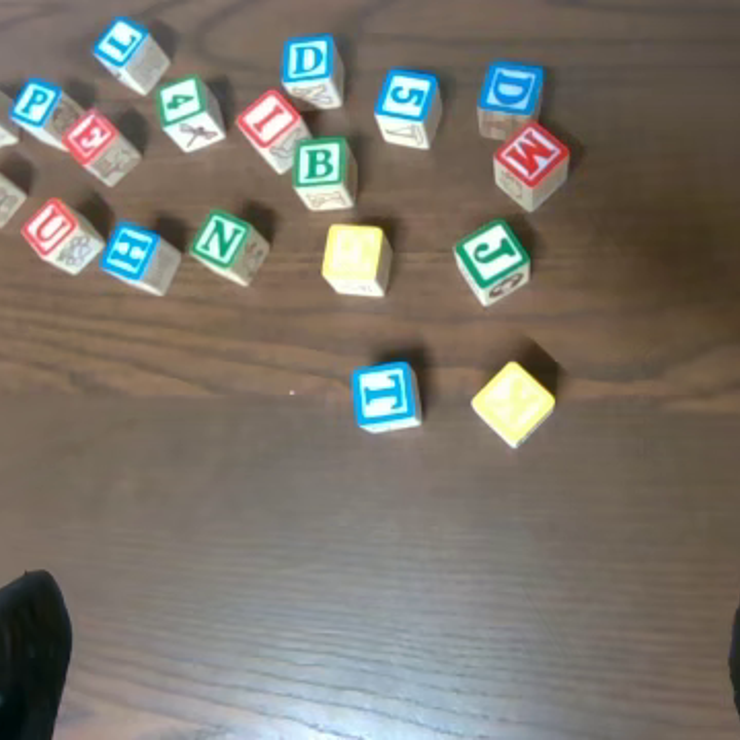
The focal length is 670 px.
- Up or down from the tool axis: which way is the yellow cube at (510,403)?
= down
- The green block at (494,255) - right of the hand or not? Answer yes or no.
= Yes.
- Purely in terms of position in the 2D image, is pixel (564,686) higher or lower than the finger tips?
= Lower.
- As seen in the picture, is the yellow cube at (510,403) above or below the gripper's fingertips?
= Above.
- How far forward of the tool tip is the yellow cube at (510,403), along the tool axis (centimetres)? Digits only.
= 22.0
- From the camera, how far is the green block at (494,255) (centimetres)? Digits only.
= 34.6
